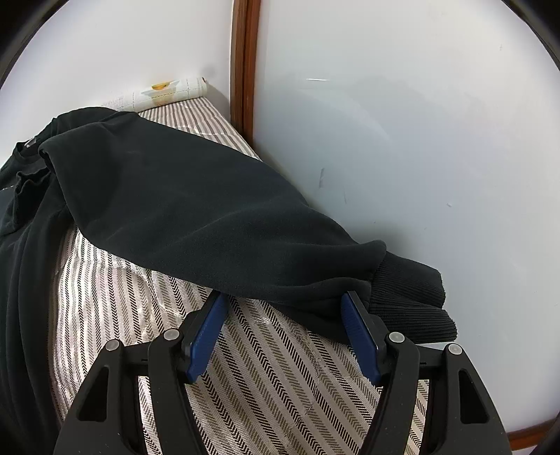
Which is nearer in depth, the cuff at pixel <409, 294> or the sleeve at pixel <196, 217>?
The cuff, I think.
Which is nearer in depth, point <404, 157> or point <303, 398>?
Point <303, 398>, I think.
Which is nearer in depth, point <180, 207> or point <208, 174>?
Point <180, 207>, I think.
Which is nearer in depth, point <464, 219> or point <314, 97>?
Point <464, 219>, I think.
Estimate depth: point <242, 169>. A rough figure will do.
The camera is 18 cm from point <242, 169>.
